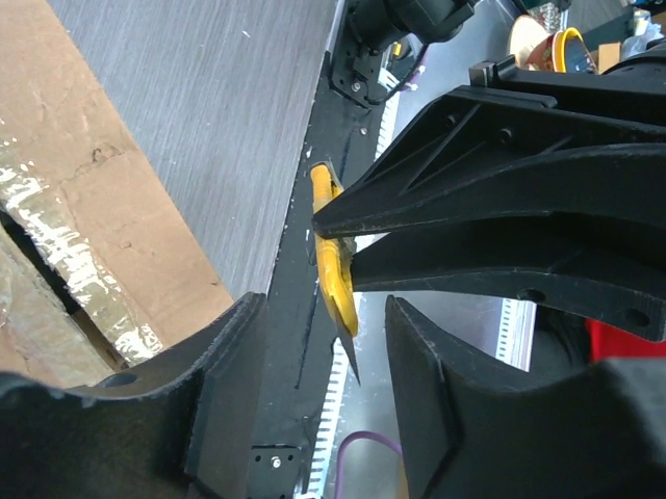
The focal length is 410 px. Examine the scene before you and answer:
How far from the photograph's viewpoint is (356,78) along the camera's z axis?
51.0 cm

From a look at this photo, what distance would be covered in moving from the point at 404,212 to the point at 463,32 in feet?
2.166

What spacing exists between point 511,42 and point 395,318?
0.803 meters

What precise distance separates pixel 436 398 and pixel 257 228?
0.368 meters

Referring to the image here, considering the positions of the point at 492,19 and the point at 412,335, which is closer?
the point at 412,335

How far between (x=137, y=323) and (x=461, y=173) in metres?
0.215

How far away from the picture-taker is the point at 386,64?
0.558 metres

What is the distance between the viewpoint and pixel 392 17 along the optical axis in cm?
46.2

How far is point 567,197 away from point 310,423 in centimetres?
40.8

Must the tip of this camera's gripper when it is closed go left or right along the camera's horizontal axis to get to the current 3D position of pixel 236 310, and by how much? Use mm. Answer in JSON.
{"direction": "left", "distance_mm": 26}

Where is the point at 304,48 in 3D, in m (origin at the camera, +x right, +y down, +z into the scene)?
(-0.034, -0.237, 0.472)

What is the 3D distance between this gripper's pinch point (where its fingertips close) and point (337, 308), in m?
0.008

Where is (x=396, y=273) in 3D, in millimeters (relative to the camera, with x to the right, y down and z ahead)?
(26, 9, 170)

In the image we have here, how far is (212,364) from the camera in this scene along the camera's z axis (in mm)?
83

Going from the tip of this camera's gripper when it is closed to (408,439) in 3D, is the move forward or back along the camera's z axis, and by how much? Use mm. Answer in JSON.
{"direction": "back", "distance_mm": 45}

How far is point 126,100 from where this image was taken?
1.152ft

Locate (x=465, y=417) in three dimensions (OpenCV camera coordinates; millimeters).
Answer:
(20, 25, 62)

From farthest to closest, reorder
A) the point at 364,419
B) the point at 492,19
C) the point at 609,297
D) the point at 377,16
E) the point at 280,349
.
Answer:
1. the point at 492,19
2. the point at 364,419
3. the point at 377,16
4. the point at 280,349
5. the point at 609,297

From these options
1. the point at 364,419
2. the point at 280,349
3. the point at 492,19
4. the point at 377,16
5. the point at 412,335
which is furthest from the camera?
the point at 492,19

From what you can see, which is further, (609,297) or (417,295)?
(417,295)

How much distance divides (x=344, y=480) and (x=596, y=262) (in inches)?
17.68

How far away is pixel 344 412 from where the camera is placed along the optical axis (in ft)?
1.616

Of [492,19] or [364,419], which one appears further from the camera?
[492,19]

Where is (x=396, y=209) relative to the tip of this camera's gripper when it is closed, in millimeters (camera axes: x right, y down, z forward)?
(27, -34, 2)

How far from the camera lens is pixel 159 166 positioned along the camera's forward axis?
0.367 m

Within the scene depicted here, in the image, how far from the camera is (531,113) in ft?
0.448

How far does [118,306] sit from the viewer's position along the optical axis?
9.88 inches
